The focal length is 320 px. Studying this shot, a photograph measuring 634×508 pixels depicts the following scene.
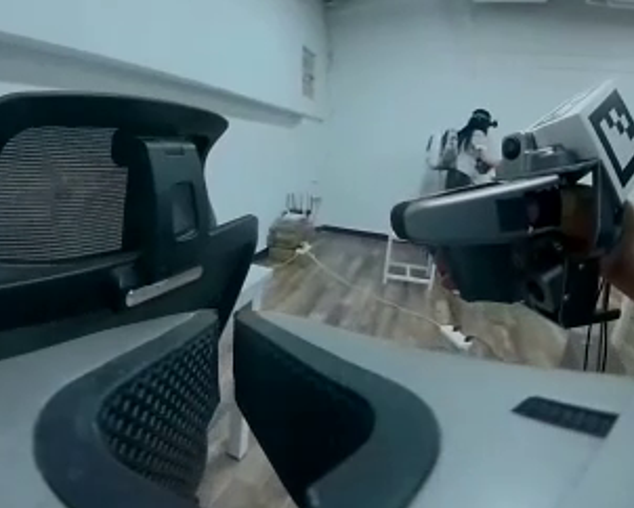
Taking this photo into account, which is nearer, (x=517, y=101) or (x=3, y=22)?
(x=3, y=22)

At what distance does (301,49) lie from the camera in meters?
2.621

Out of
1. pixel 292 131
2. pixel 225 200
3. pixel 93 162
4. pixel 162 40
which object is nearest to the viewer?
pixel 93 162

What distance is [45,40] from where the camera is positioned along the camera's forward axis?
645 mm

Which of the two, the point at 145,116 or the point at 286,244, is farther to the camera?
the point at 286,244

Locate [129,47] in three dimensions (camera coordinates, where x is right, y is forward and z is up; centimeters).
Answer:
(-77.9, 99.0, 86.7)

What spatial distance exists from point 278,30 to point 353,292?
218.2cm

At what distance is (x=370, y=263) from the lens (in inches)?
123.04

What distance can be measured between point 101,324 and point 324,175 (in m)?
3.704

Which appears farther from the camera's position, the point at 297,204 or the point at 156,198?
the point at 297,204

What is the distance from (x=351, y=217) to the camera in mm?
3870

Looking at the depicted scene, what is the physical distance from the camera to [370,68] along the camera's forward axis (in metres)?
3.241

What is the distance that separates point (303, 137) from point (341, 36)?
1.351 metres

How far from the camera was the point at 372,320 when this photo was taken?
2.198 metres

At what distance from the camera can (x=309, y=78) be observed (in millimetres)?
2898

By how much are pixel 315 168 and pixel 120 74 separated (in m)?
2.775

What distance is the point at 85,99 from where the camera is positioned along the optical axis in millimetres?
165

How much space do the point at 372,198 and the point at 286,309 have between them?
200.0 centimetres

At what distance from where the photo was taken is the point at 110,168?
0.219 meters

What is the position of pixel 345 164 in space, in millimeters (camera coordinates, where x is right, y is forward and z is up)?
(357, 3690, 1019)

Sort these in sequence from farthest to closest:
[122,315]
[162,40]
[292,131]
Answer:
[292,131] > [162,40] > [122,315]

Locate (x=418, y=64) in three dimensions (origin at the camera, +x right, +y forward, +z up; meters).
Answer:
(1.219, 3.110, 1.960)

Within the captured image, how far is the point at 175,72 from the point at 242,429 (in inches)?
62.89
